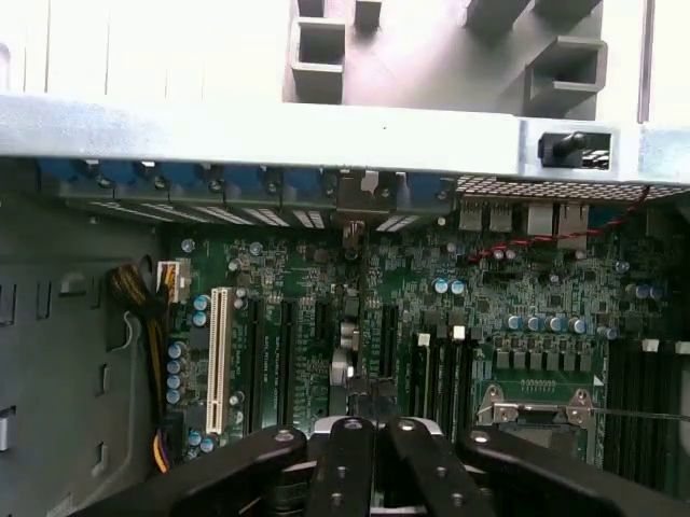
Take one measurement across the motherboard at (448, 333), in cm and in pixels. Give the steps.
Real span ≈ 31.9 cm
Edges: (170, 329), (681, 337)
Span in pixels = sqrt((681 - 170)^2 + (337 - 329)^2) = 511 px
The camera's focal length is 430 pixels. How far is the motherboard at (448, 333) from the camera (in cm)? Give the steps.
Depth = focal length * real span / span in pixels = 430 * 31.9 / 511 = 26.8 cm
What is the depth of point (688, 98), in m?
0.285
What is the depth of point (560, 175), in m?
0.115
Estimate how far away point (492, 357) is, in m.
0.263
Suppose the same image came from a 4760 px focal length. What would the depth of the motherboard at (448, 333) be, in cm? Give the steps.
Depth = focal length * real span / span in pixels = 4760 * 31.9 / 511 = 297.2 cm
